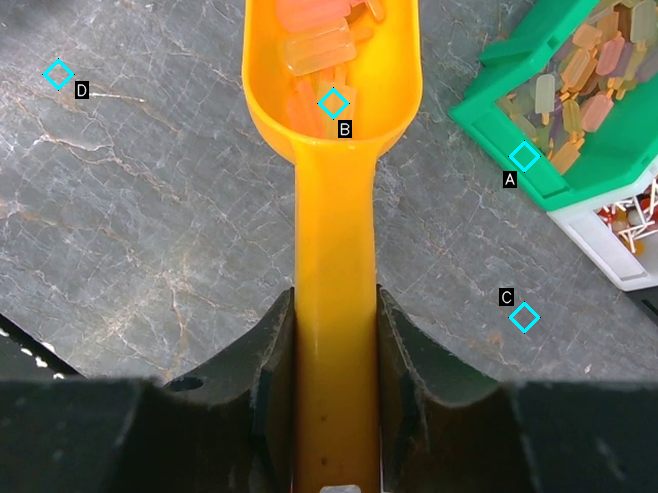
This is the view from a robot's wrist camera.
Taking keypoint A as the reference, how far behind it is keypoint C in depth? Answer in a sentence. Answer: The depth gap between keypoint A and the farther keypoint C is 93 mm.
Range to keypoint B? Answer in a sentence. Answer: Relative to the camera, keypoint B sits at a depth of 166 mm.
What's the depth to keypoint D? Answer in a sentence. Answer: Relative to the camera, keypoint D sits at a depth of 276 mm.
